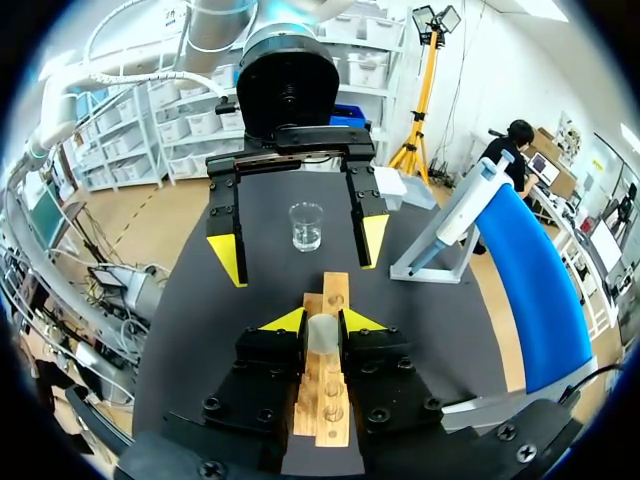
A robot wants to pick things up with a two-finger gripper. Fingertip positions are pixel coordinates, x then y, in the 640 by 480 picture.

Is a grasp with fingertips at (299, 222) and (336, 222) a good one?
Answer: No

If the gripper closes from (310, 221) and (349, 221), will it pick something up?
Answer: No

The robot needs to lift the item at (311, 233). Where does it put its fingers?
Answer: [[285, 226], [327, 225]]

